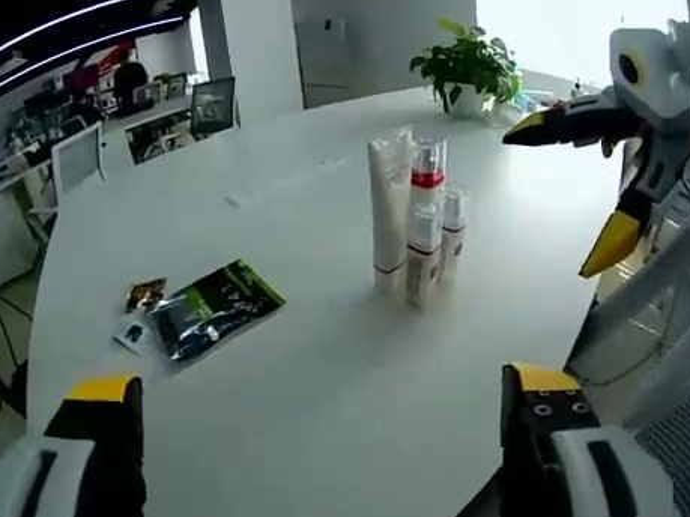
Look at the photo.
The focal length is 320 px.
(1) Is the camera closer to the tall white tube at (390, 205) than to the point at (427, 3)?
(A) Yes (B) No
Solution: A
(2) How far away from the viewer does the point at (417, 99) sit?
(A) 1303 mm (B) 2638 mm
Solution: A
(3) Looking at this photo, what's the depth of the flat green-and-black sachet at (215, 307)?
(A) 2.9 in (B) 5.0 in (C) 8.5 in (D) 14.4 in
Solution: D
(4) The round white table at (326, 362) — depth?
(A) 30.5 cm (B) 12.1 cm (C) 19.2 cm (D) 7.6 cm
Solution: A
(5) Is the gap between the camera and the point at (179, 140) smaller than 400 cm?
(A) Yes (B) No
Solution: A
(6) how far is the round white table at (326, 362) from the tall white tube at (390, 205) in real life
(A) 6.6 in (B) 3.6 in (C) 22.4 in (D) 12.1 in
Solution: A
